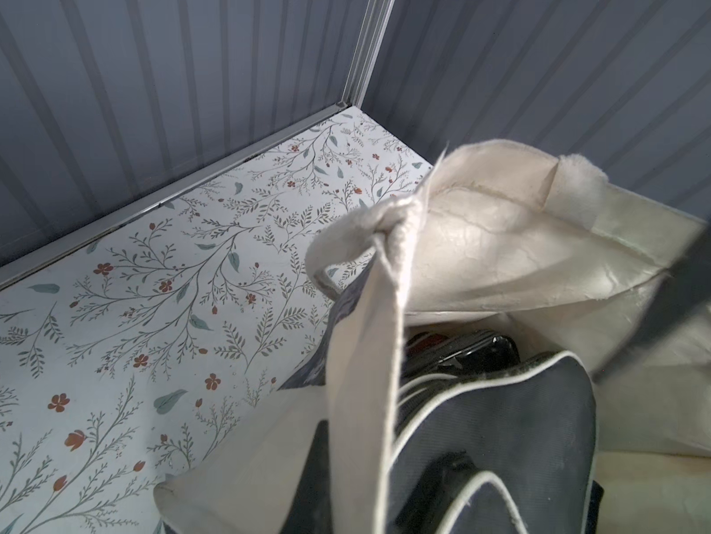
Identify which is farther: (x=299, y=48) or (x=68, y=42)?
(x=299, y=48)

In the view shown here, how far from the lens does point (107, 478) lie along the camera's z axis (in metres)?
0.265

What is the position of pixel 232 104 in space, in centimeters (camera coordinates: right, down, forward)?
(-19.6, -23.9, 45.9)

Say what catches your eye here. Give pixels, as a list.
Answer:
- strap (347, 235)

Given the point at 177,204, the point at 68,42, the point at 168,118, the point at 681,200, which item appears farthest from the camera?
the point at 681,200

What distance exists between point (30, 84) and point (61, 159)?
0.260ft

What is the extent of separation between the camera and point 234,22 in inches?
14.92

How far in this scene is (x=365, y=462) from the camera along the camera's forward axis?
0.071 m

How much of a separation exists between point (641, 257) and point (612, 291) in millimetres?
27

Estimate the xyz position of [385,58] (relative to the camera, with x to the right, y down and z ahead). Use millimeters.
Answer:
(64, -426, 660)

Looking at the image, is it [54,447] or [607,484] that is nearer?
[607,484]

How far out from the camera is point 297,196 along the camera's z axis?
1.689 feet

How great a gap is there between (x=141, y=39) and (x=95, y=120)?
0.098 m

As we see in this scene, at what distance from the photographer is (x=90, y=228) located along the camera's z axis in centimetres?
37.2

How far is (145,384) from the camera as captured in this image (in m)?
0.311

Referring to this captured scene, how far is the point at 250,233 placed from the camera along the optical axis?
44.7 cm

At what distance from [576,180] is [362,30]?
2.018ft

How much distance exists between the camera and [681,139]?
0.497 m
